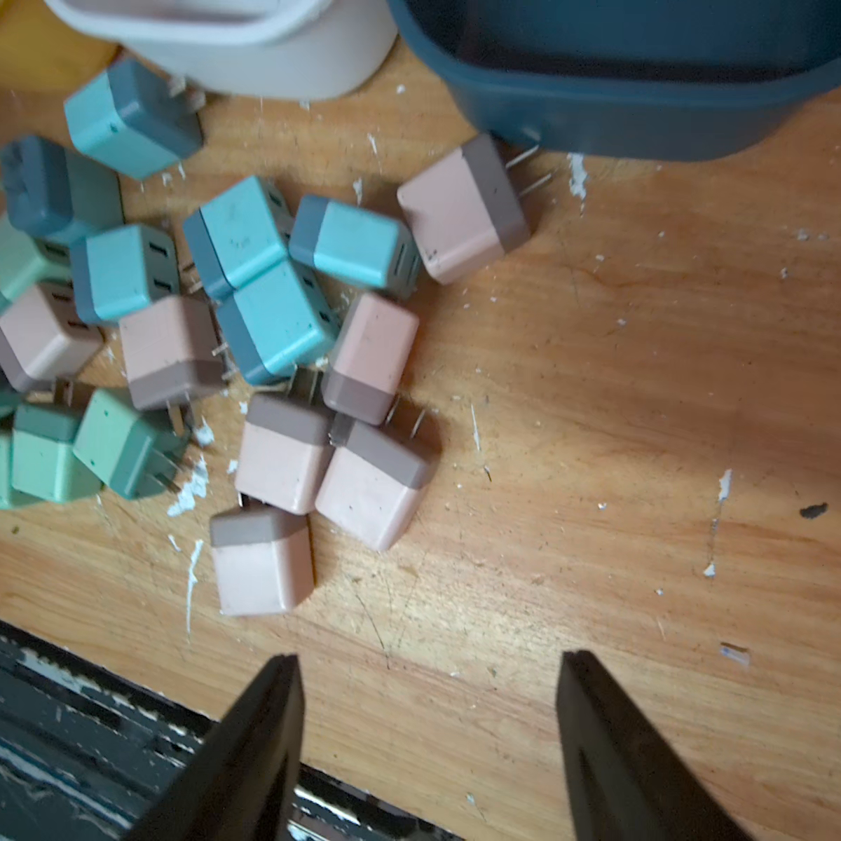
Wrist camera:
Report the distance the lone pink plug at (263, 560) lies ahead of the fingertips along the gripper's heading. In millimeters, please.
Looks like 106 mm.
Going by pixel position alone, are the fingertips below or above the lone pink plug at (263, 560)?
The fingertips appear below the lone pink plug at (263, 560) in the image.
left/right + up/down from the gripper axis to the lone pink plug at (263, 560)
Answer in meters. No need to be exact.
To line the gripper up with the lone pink plug at (263, 560) in its own frame, it should move 0.08 m to the left and 0.07 m down.
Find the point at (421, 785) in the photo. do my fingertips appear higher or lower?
The fingertips are higher in the photo.
